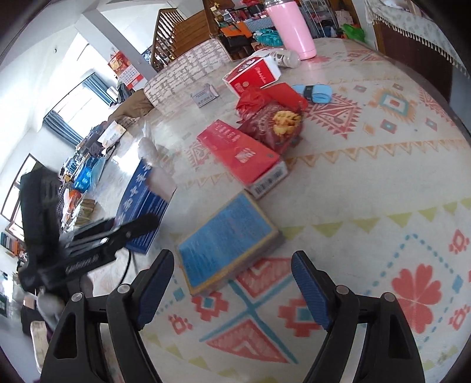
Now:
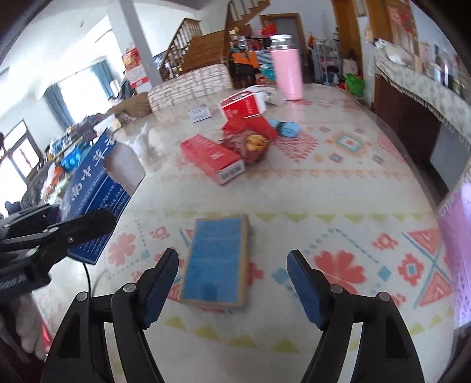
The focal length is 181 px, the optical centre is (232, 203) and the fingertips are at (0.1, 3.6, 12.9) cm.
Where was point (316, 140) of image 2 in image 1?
[356, 104]
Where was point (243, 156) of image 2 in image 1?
[272, 144]
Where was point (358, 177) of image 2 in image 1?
[420, 151]
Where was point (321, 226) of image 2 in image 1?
[397, 232]
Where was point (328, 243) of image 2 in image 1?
[406, 257]
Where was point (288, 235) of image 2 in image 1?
[360, 253]
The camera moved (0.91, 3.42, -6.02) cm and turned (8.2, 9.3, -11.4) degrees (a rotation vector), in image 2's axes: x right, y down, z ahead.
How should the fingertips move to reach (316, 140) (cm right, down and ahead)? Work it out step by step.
In image 1: (356, 104)
Lens distortion: too large to triangulate
Depth: about 25.6 cm
Right of the camera: about 13.5 cm
Down from the camera: about -10.0 cm
Offset = (right, down, depth) - fingertips = (13.5, -10.0, 25.6) - (0.1, 3.6, 12.9) = (13.4, -13.6, 12.7) cm
Between the fingers? no
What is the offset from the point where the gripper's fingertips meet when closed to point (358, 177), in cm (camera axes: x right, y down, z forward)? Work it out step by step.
In image 1: (420, 151)
Lens distortion: large, but it has little effect on this depth
With the camera's turn undone = (420, 151) rotated by (-8.2, -9.3, 11.4) degrees = (368, 213)
Disparity in y = 213 - 177 = 36 px
Pixels from centre = 213 - 203 = 10 px
Depth = (focal length * move down - pixels from centre * move ahead) / disparity = (181 * 3.42 - 10 * (-6.02)) / 36 = (619.02 - (-60.2)) / 36 = 679.22 / 36 = 18.9 cm
Right of the camera: about 16.2 cm
Down from the camera: about -3.3 cm
Offset = (right, down, depth) - fingertips = (16.2, -3.3, 18.9) - (0.1, 3.6, 12.9) = (16.1, -6.9, 6.0) cm
Between the fingers? no
